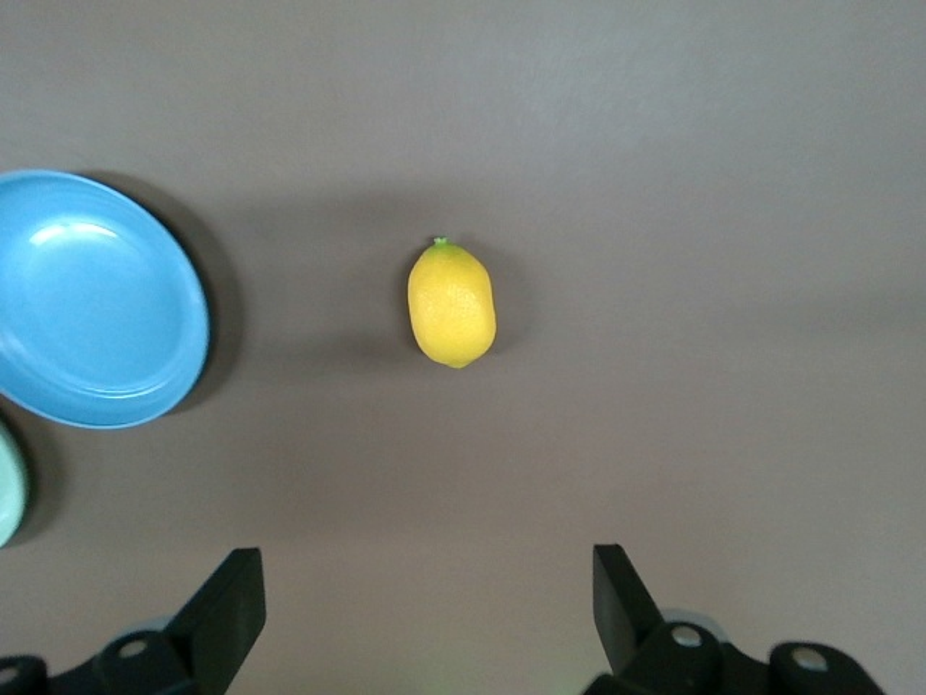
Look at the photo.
Which direction, left or right, aligns the end effector with the blue plate @ <104, 314>?
A) left
B) right
A
How would the gripper need to translate, in its own coordinates, for its tips to touch the lemon?
A) 0.3 cm right, 6.3 cm up and 21.8 cm forward
B) 0.3 cm right, 6.3 cm down and 21.8 cm forward
A
Along the approach direction, how far is the blue plate @ <104, 314> past the fingertips?
A) 50.2 cm
B) 28.0 cm
C) 8.7 cm
D) 15.6 cm
B
